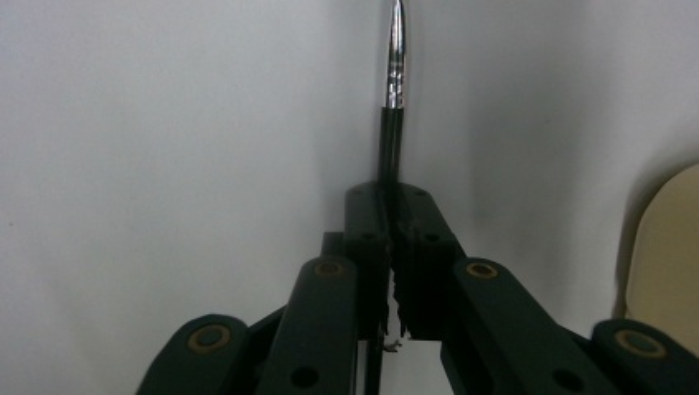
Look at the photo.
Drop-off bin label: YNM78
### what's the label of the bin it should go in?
YNM78

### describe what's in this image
A black two-jaw gripper holds a thin dark rod with a shiny metal section, like a brush or pen, over a plain white surface, with a cream rounded object partly visible at the right edge.

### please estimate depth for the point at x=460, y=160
about 0.105m

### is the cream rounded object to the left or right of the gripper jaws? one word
Right

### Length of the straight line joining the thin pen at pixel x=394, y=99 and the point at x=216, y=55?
about 0.047m

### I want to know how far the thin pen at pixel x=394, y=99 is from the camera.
about 0.095m

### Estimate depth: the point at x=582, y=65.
about 0.098m

